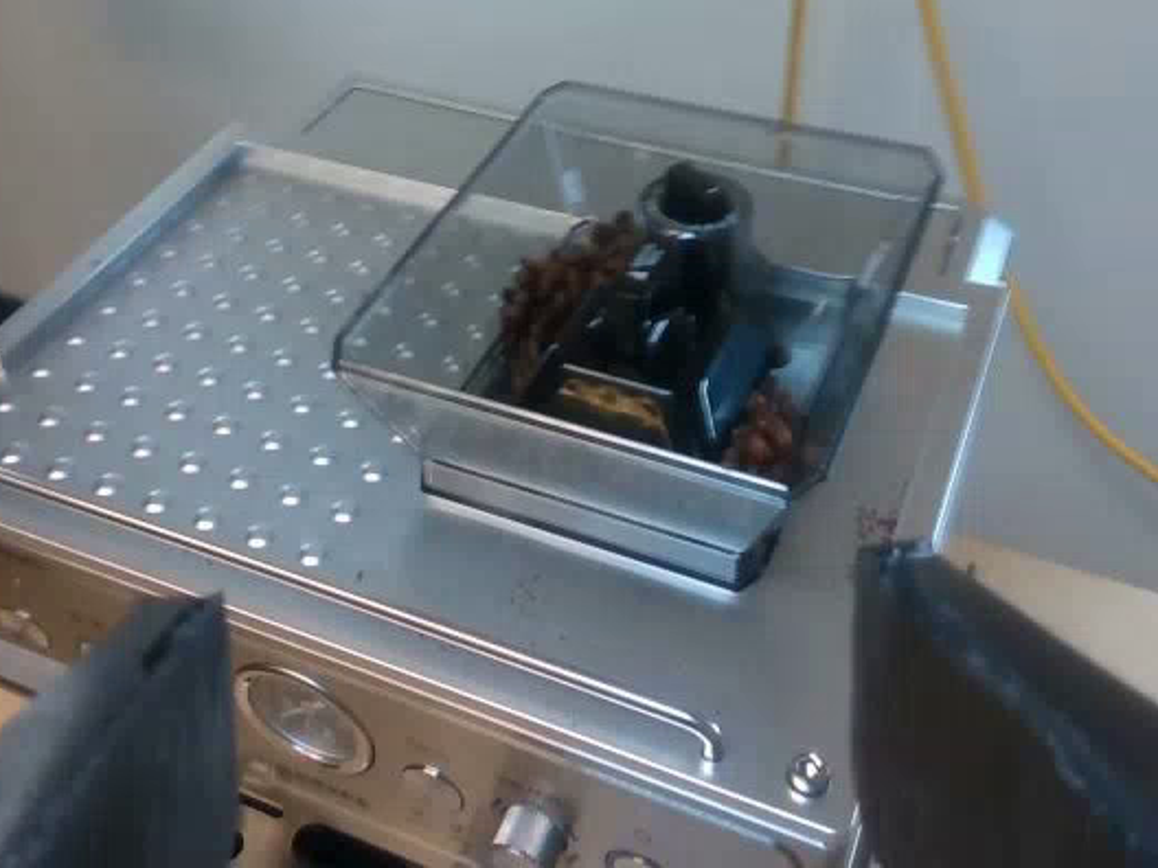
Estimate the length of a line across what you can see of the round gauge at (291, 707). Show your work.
Real span ≈ 4.3 cm
Endpoints: (252, 671), (358, 770)
Span in the image = √((358 - 252)² + (770 - 671)²) = 145 px
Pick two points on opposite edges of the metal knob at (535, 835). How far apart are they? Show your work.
Real span ≈ 1.9 cm
Endpoints: (496, 835), (564, 835)
Span in the image = 564 - 496 = 68 px
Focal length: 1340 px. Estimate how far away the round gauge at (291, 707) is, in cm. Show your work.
Depth = focal length · real span / span in the image = 1340 · 4.3 / 145 = 39.7 cm
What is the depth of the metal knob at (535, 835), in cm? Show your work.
Depth = focal length · real span / span in the image = 1340 · 1.9 / 68 = 37.4 cm
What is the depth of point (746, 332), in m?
0.412
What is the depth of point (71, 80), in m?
1.641
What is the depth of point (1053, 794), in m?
0.082
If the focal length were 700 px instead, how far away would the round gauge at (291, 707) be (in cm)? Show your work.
Depth = focal length · real span / span in the image = 700 · 4.3 / 145 = 20.8 cm
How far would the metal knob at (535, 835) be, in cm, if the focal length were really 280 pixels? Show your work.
Depth = focal length · real span / span in the image = 280 · 1.9 / 68 = 7.8 cm
